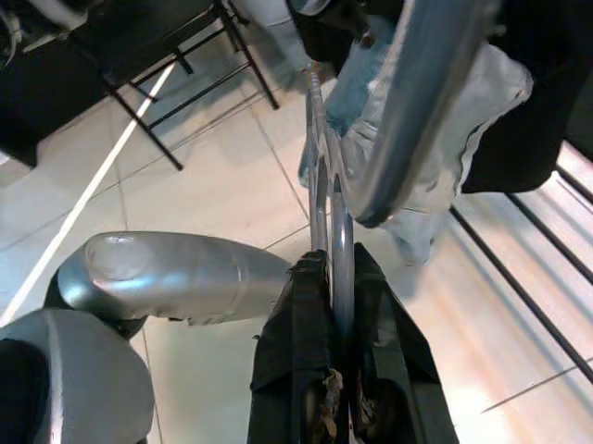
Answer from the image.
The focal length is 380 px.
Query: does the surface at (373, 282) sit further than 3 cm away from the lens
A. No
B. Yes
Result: B
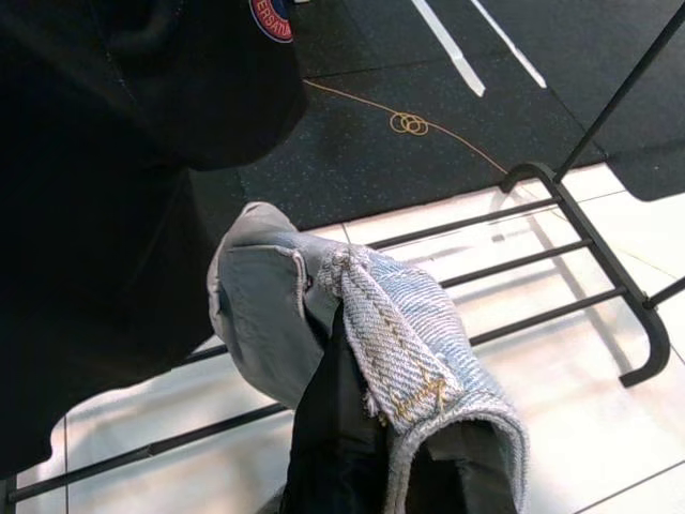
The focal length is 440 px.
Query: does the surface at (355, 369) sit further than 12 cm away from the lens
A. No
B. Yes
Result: A
